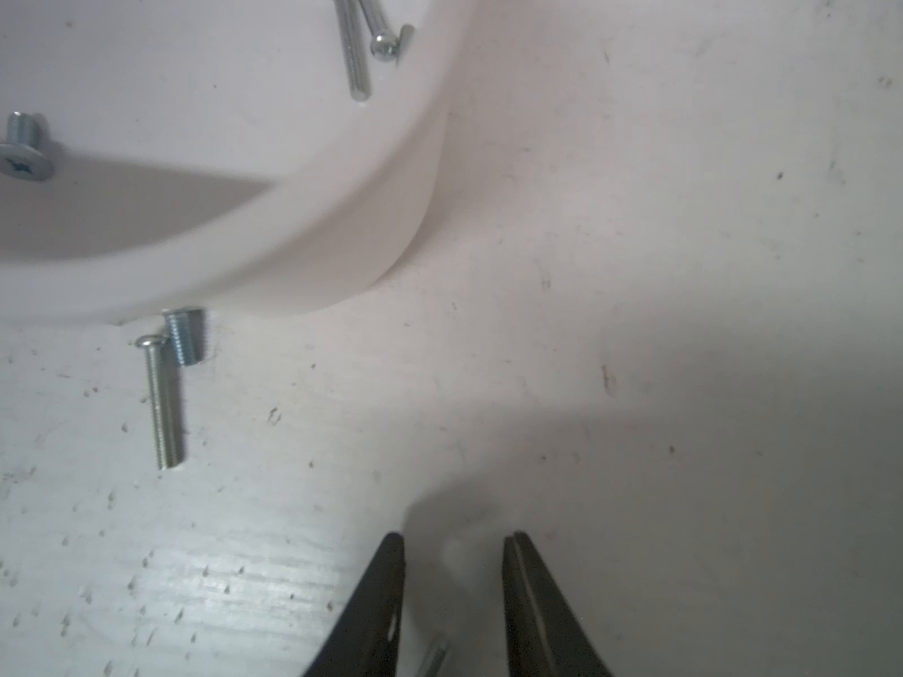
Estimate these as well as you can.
If the hand keeps moving straight where it points, how far until the fingertips are level with the thin screw at (385,40)? [cm]
=> For the fingertips to be even with the thin screw at (385,40), the arm must advance 8 cm.
If the hand keeps moving straight where it points, how far until the fingertips are level with the small silver-grey metal screw at (152,344)? [cm]
=> For the fingertips to be even with the small silver-grey metal screw at (152,344), the arm must advance 3 cm.
Which way should the end effector shift to line up with the small silver-grey metal screw at (152,344), left or right?
=> To bring the tool in line with the small silver-grey metal screw at (152,344), nudge it left.
How should I move — left/right, up/down — so the gripper aims at the thin screw at (385,40)? [cm]
=> The end effector points straight at the thin screw at (385,40) after shifting 2 cm to the left and 11 cm up.
To have my jaws aim straight at the small silver-grey metal screw at (152,344), which way in my camera view: up or down?
=> In the camera picture, the vertical way to aim at the small silver-grey metal screw at (152,344) is up.
